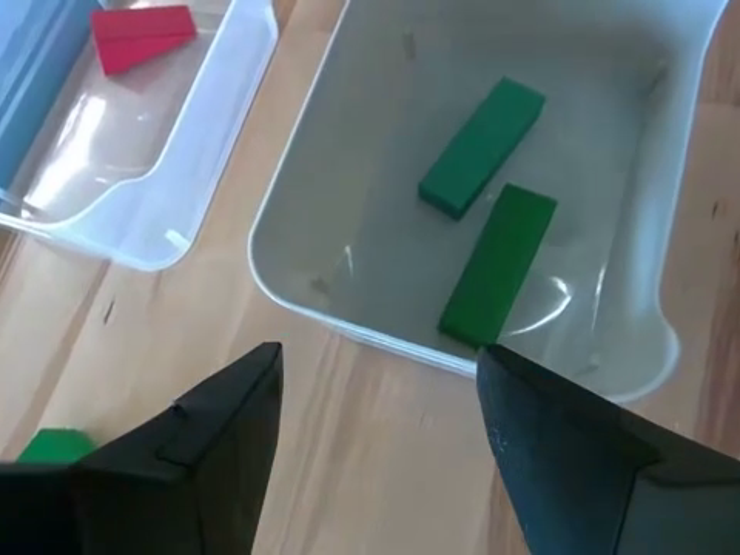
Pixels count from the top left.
- From where this photo was taken, how far away is the spot at (705, 361)?
- 217 mm
- Depth-wise, how much farther is the spot at (97, 48) than the spot at (461, 461)?
- 82 mm
- From the camera's point of view, which is nearer: the spot at (164, 438) or the spot at (131, 241)?
- the spot at (164, 438)
- From the spot at (97, 48), how far is the spot at (705, 361)?
- 367 mm
- How far does the spot at (487, 154) lie from the point of view of this shot?
- 245 mm
